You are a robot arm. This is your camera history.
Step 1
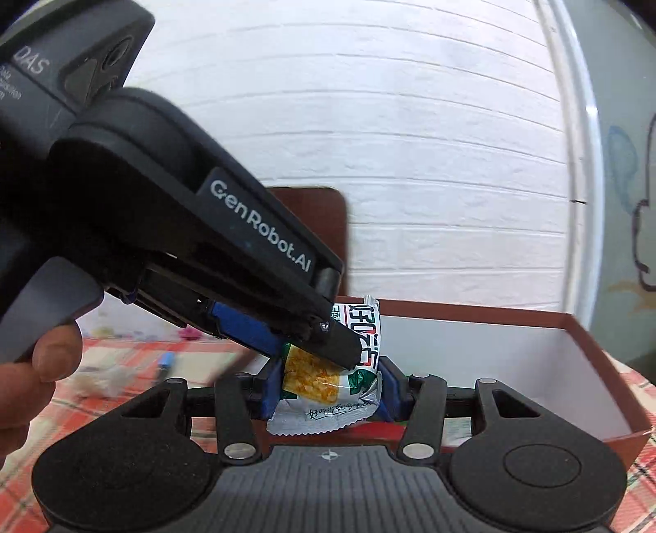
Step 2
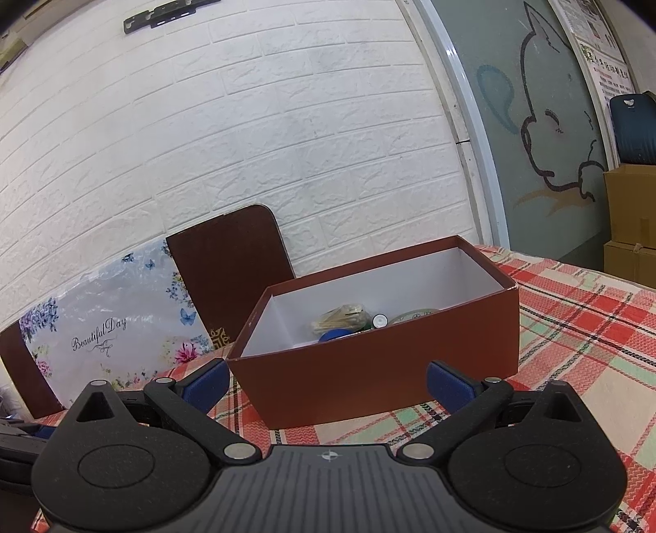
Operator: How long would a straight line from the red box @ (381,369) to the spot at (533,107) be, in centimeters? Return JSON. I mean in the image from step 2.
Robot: {"estimate_cm": 92.0}
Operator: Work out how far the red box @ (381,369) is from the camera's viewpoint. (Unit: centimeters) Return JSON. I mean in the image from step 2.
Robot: {"estimate_cm": 25.3}
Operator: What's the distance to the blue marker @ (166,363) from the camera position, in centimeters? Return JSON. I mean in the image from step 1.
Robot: {"estimate_cm": 35.6}
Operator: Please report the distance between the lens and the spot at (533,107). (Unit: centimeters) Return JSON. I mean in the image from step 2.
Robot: {"estimate_cm": 64.2}
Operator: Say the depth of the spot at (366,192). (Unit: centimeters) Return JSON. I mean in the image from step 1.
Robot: {"estimate_cm": 44.5}
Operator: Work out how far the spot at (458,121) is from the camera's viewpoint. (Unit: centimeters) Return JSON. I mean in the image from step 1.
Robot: {"estimate_cm": 42.0}
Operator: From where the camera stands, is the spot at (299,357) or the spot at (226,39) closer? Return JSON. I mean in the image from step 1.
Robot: {"estimate": "spot at (299,357)"}
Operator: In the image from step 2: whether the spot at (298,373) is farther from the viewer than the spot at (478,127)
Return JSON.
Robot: {"estimate": false}
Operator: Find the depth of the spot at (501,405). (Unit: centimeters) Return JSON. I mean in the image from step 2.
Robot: {"estimate_cm": 7.4}
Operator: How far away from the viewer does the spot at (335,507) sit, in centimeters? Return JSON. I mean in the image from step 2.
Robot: {"estimate_cm": 4.1}
